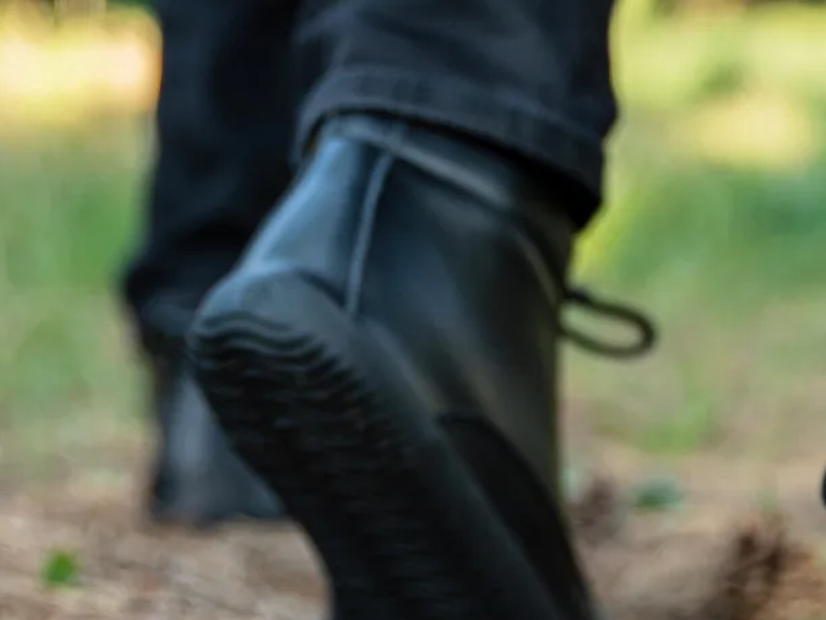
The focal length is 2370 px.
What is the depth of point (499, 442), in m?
0.871
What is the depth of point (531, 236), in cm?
89.9
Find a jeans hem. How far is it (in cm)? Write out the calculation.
Position in the image: (461, 117)
Edge pixels: (312, 88), (602, 153)
Size in the image = √((602 - 312)² + (153 - 88)²) = 297 px
Actual size ≈ 11.0 cm
Depth = focal length · actual size / size in the image = 2370 · 11.0 / 297 = 87.8 cm
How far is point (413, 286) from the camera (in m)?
0.843
